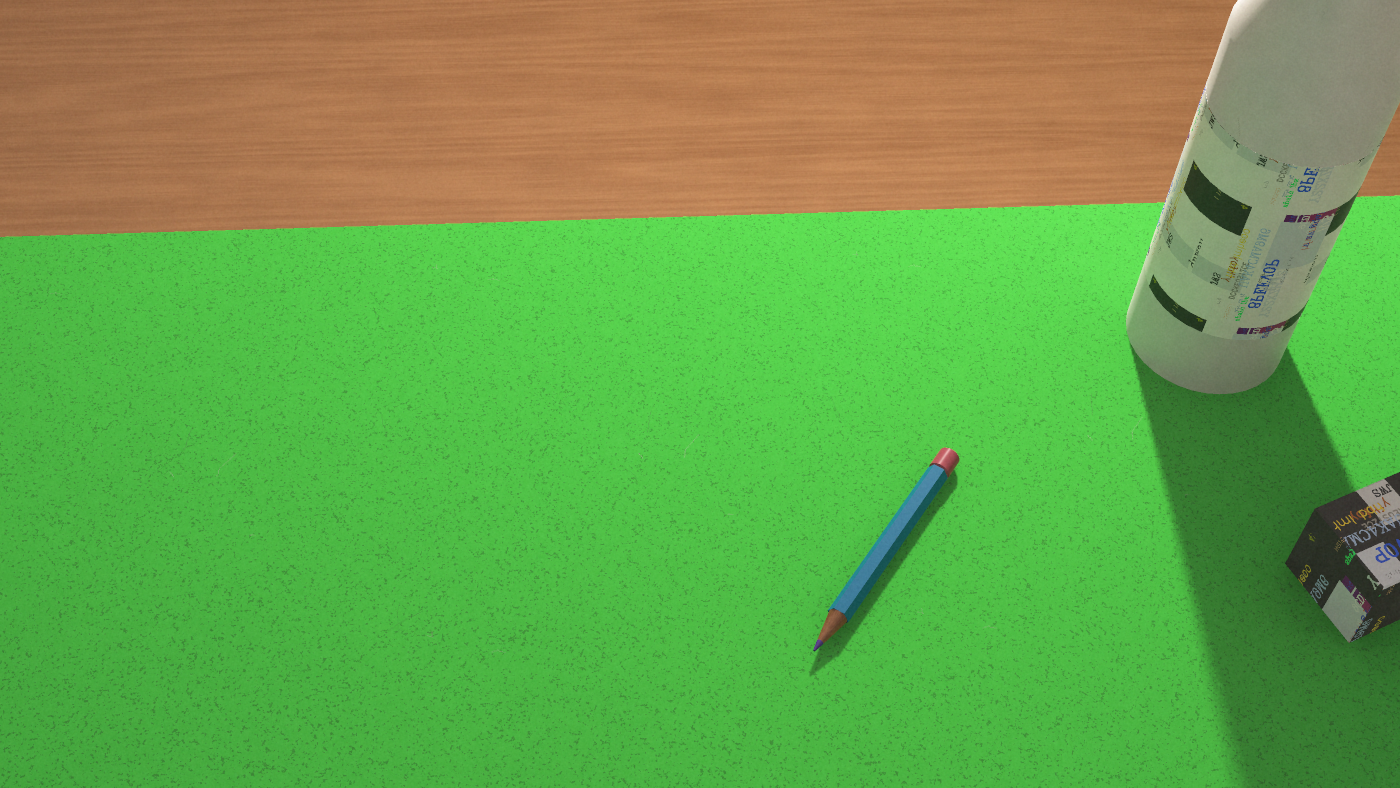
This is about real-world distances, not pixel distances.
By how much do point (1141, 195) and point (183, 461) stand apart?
49.03 inches

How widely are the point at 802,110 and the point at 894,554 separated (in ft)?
3.795

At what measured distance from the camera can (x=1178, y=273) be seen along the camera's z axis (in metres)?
0.817

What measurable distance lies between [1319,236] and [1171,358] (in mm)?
100

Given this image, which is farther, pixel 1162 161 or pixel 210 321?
pixel 1162 161

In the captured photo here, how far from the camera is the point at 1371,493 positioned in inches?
30.29

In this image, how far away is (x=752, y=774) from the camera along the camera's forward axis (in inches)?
28.52

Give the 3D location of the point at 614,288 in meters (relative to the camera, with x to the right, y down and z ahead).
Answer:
(-0.042, -0.052, 0.883)

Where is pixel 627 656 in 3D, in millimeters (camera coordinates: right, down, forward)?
(-30, 110, 756)

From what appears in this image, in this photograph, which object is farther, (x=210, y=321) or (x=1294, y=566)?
(x=210, y=321)

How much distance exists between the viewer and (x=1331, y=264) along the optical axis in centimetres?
91.3

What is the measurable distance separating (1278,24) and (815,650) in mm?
313

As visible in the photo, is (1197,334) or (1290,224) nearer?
(1290,224)

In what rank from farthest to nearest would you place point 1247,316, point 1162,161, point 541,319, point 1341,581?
point 1162,161 → point 541,319 → point 1247,316 → point 1341,581

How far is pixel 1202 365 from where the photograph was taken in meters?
0.843

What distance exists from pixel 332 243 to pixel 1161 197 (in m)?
1.143

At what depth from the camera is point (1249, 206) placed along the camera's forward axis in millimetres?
764

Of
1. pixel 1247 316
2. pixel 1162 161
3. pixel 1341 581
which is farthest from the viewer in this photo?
pixel 1162 161

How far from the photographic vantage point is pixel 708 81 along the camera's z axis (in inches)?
75.01

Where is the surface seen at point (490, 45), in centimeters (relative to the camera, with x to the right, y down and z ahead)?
(-22.4, -37.2, 192.6)

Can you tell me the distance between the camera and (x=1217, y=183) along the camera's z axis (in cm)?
76.9

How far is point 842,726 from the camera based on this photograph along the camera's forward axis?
73.9 cm

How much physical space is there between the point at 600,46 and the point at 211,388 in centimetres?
116.5
